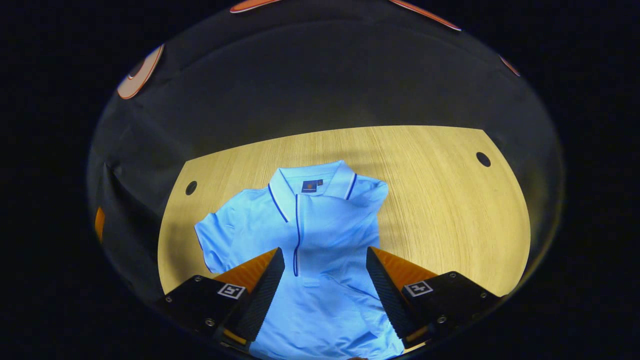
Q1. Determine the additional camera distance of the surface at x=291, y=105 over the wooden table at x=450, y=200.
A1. Roughly 2.6 inches

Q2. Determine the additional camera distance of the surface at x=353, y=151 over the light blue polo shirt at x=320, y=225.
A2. Roughly 3.7 inches

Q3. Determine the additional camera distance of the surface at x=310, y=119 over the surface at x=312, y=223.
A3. Roughly 3.9 inches

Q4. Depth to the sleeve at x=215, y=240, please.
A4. Roughly 10.7 inches

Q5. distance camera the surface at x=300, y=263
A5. Roughly 8.9 inches

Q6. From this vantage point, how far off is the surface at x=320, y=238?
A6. Roughly 9.6 inches

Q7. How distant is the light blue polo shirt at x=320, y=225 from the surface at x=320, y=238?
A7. Roughly 1.0 inches

